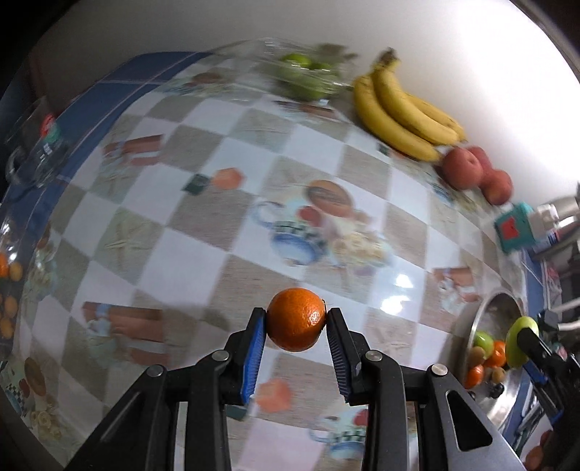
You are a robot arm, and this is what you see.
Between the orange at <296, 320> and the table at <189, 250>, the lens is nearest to the orange.
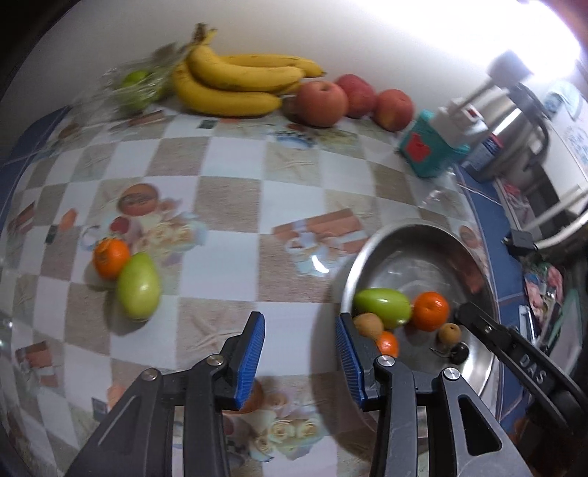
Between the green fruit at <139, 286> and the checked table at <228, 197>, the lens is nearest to the green fruit.
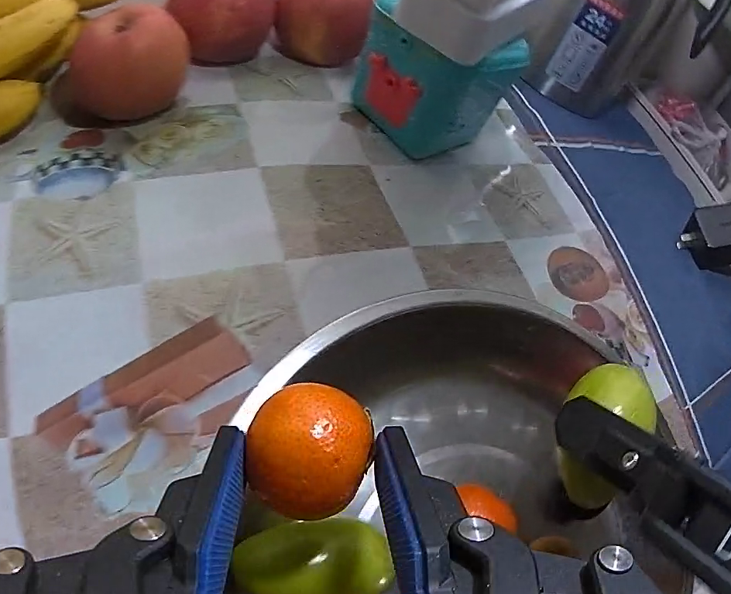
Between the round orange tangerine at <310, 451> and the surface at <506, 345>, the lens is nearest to the round orange tangerine at <310, 451>.
